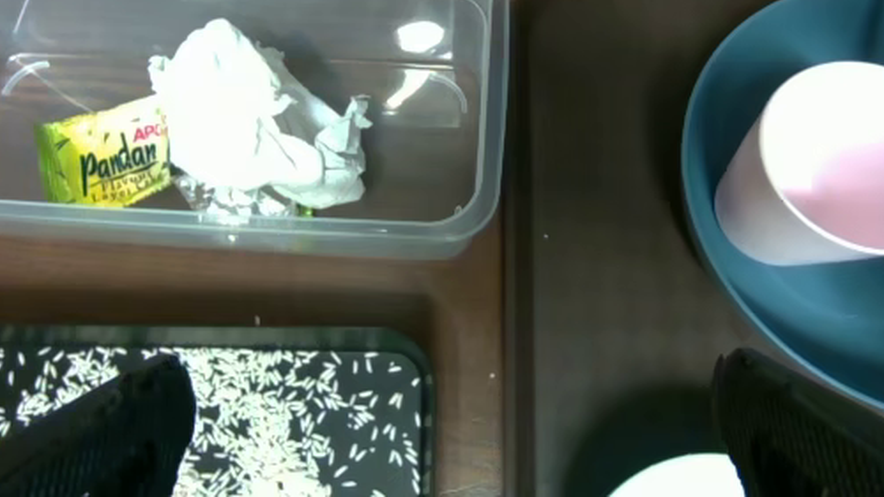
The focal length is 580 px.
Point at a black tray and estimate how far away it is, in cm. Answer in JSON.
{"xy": [623, 319], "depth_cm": 28.1}
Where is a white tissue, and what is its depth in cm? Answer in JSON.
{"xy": [257, 135], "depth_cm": 25.3}
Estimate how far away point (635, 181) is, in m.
0.303
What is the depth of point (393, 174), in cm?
31.2
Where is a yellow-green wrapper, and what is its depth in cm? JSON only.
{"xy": [103, 149], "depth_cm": 30.8}
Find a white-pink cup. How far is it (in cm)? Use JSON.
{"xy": [851, 184], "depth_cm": 26.0}
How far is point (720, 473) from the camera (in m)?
0.222
